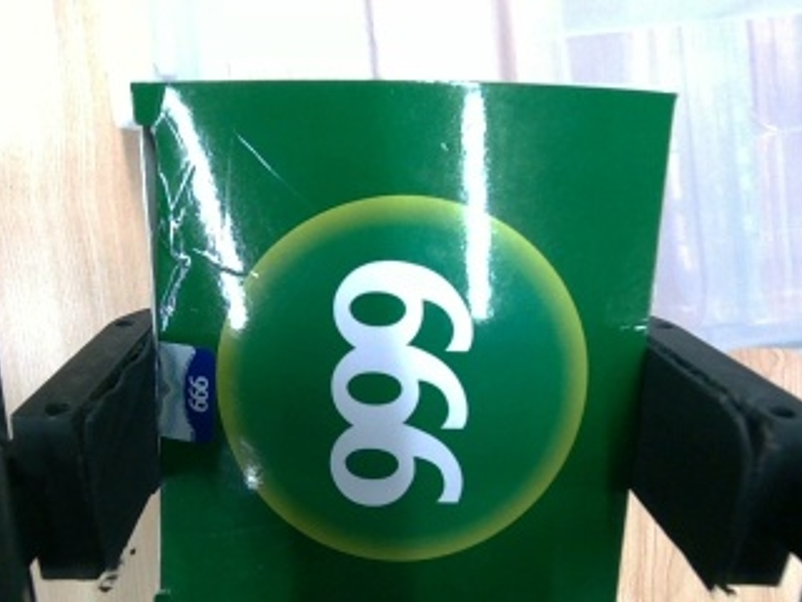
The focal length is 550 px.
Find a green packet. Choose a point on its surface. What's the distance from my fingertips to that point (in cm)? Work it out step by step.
Where the fingertips would meet: at (377, 332), depth: about 11.2 cm
Green packet: at (404, 224), depth: about 7.4 cm
Ahead = object depth - fingertip depth = 7.4 - 11.2 = -3.8 cm
Right of the fingertips: about 0.1 cm
Down from the fingertips: about -1.7 cm
Total distance = sqrt(ahead^2 + right^2 + down^2) = sqrt((-3.8)^2 + 0.1^2 + (-1.7)^2) = 4.2 cm
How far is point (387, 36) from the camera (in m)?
0.284
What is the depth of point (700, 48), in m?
0.294
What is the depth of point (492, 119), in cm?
7.1
